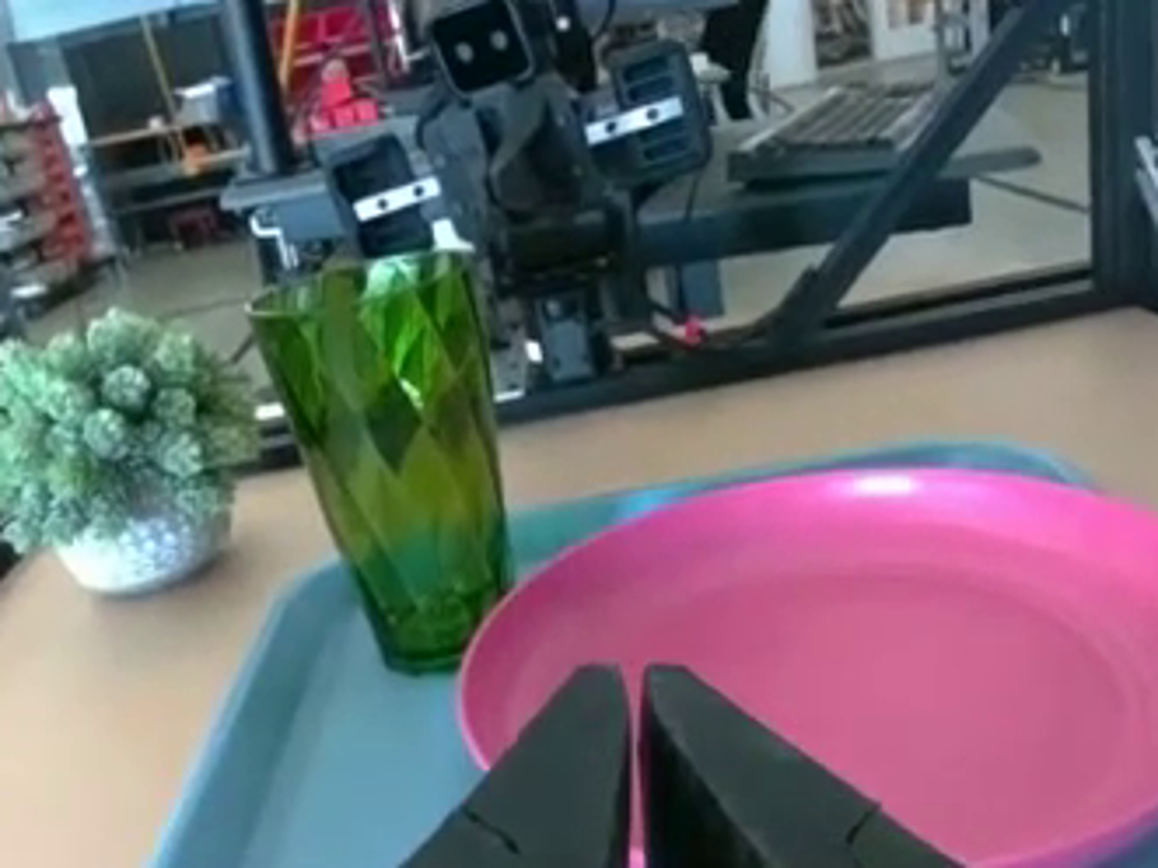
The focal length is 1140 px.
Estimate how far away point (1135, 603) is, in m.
0.38
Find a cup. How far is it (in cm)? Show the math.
Location: (365, 330)
Edges: (315, 492), (495, 436)
Span in the image = √((495 − 315)² + (492 − 436)²) = 189 px
Real span ≈ 7.6 cm
Distance from the camera = focal length × real span / span in the image = 1140 × 7.6 / 189 = 45.8 cm
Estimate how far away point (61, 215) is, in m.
4.72
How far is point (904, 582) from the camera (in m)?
0.43
